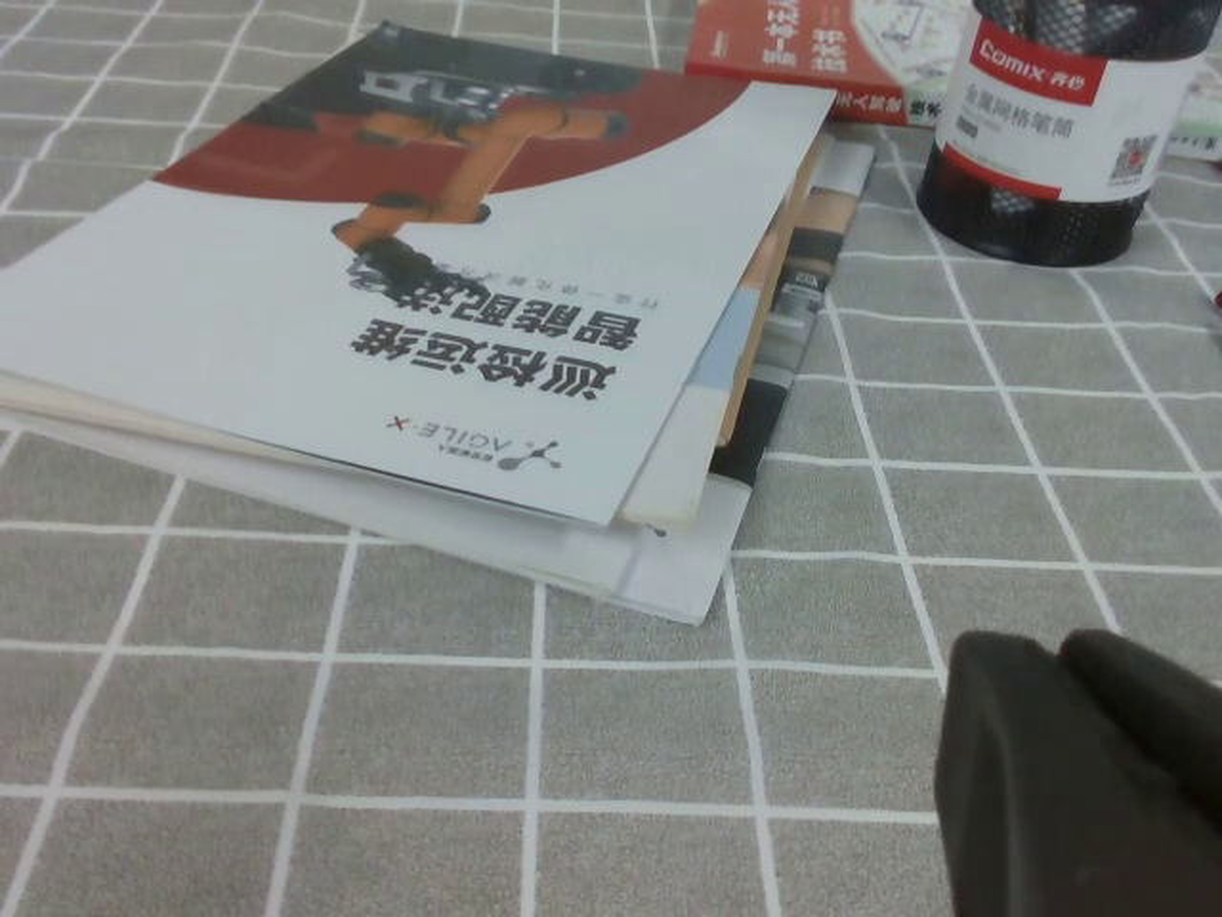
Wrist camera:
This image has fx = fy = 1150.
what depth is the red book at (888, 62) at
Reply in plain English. That's 53.2 centimetres.
